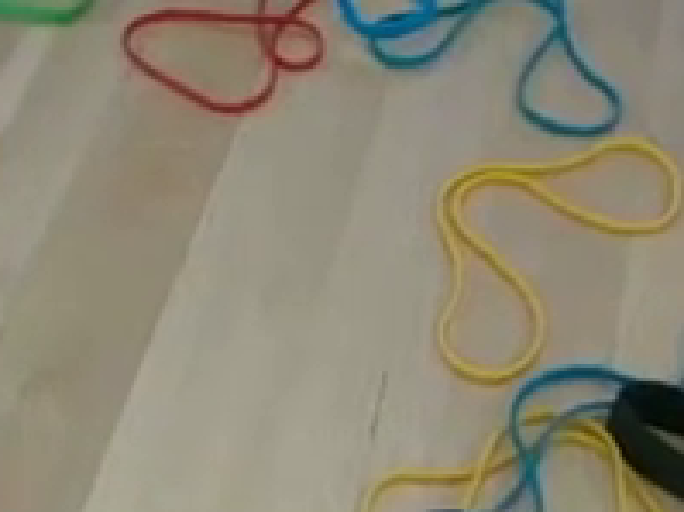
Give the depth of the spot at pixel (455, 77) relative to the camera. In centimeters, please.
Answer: It's 41.7 centimeters away.
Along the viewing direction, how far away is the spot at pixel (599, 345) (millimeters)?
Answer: 346 millimeters, roughly.
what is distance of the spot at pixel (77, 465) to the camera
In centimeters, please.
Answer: The spot at pixel (77, 465) sits about 32.0 centimeters away.
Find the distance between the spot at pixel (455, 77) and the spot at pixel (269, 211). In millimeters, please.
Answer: Just about 91 millimeters.
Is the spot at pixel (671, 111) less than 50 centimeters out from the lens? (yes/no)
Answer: yes
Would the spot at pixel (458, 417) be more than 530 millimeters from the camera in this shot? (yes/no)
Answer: no
